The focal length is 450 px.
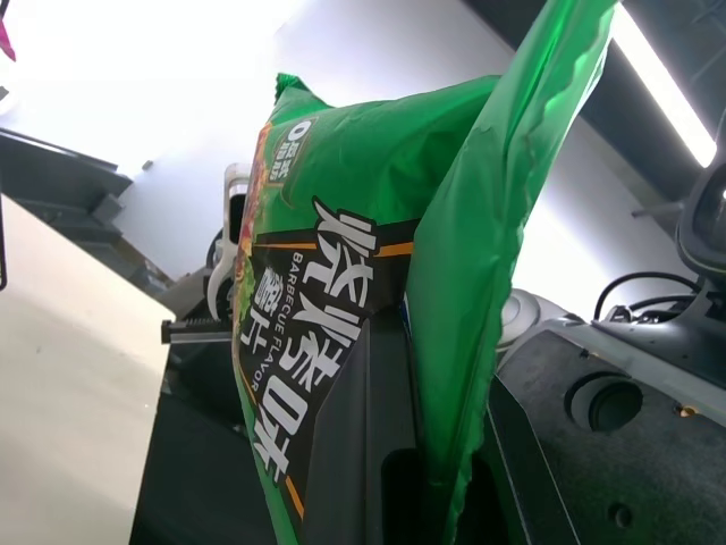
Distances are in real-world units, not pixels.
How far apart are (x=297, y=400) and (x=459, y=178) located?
0.249 feet

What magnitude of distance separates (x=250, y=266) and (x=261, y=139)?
54 millimetres

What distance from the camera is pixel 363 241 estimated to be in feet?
0.342

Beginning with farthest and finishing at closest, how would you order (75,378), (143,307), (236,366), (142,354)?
(143,307)
(142,354)
(75,378)
(236,366)

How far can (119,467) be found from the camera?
0.383 m

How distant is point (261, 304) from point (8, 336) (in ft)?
1.331

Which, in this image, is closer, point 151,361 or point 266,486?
point 266,486

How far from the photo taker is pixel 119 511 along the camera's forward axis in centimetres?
34.4

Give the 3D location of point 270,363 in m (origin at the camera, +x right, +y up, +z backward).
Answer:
(-0.027, -0.027, -0.134)

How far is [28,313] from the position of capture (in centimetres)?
46.5

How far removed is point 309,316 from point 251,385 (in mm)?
36

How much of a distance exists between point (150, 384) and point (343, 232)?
506mm

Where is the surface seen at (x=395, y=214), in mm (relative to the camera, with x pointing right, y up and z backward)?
(7, 13, -98)

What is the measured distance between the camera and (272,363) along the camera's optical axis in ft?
0.437

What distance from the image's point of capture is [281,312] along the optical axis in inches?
5.28

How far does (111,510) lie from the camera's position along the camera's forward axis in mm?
340

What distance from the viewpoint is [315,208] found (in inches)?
4.84

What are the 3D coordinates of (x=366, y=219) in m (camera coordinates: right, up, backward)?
(0.001, 0.013, -0.104)

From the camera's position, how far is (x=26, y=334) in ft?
1.432

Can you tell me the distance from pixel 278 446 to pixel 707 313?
22.8cm

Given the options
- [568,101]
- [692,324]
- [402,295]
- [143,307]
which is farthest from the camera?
[143,307]

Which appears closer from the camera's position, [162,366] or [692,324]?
[692,324]
